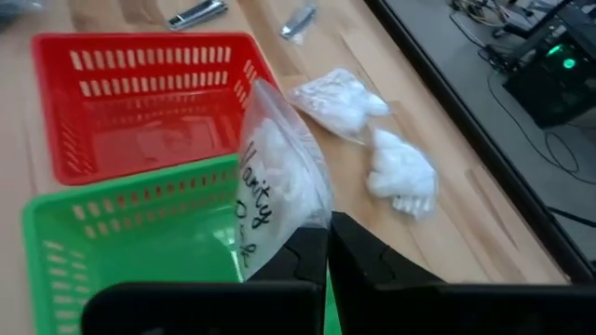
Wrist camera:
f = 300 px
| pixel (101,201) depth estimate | 6.6 in. |
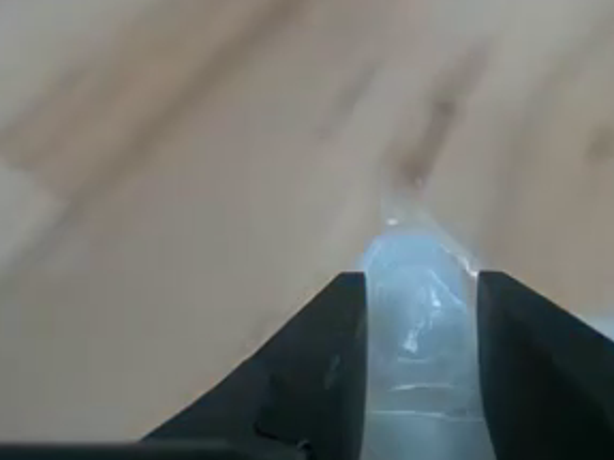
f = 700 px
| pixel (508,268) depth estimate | 5.5 in. |
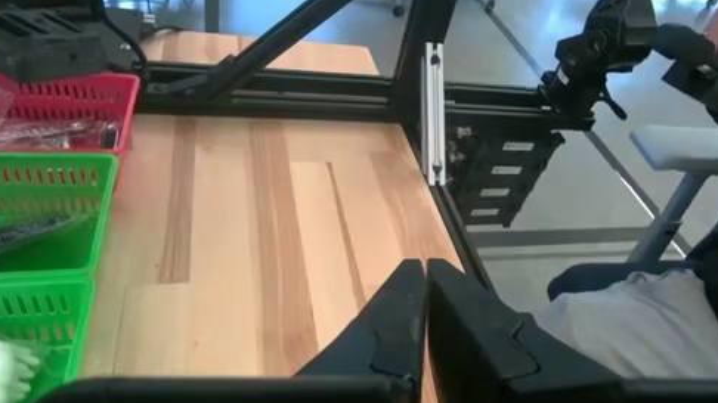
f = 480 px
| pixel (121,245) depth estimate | 15.2 in. |
